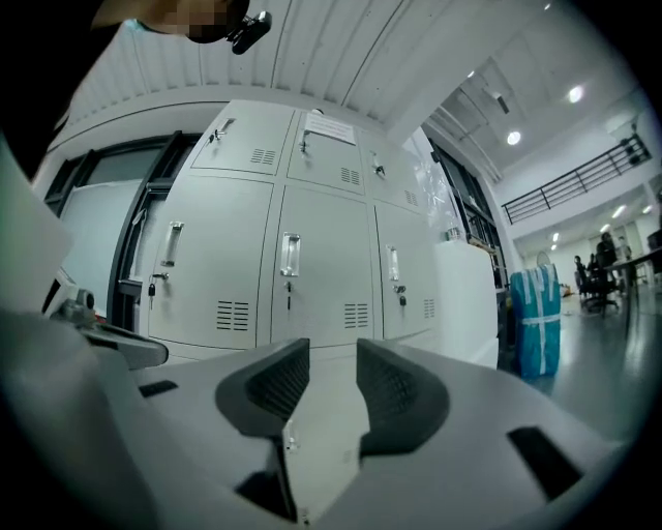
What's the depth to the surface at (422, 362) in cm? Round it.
6
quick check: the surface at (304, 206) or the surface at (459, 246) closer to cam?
surface at (304, 206)
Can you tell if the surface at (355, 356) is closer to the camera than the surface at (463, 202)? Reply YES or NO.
YES
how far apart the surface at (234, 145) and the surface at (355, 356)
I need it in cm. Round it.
71
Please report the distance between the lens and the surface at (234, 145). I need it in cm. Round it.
38
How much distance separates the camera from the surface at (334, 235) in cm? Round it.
42
